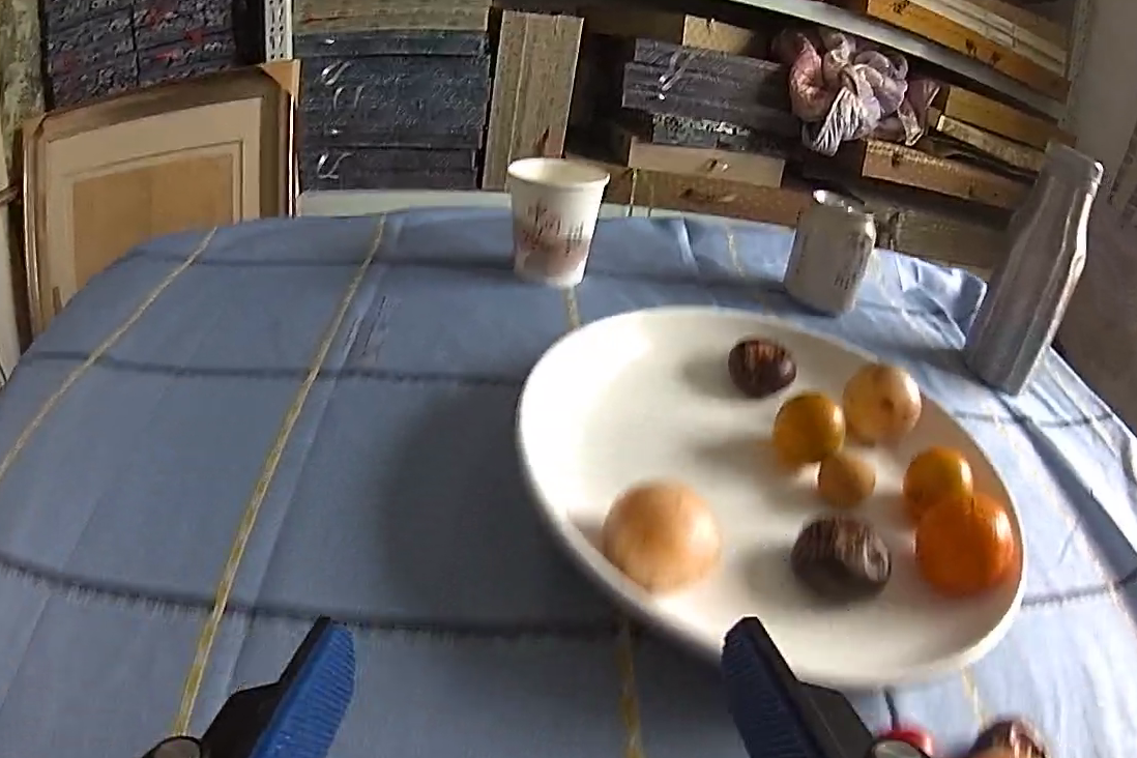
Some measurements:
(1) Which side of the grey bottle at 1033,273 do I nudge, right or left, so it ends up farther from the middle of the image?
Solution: left
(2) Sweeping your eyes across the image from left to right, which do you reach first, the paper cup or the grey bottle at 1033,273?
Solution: the paper cup
